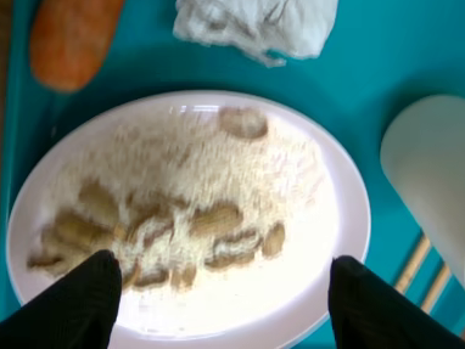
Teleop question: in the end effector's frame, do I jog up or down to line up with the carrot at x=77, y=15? Up
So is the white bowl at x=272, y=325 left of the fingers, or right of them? Right
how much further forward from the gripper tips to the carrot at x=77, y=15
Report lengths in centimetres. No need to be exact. About 7 centimetres
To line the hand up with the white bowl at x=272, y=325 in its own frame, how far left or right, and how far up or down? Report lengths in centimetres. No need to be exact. 3 centimetres to the right, then 15 centimetres down
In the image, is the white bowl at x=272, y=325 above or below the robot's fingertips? Below
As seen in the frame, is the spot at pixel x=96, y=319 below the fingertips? Yes
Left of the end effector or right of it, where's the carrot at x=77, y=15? Left
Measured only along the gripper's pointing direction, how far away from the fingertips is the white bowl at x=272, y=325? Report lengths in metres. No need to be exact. About 0.10 metres
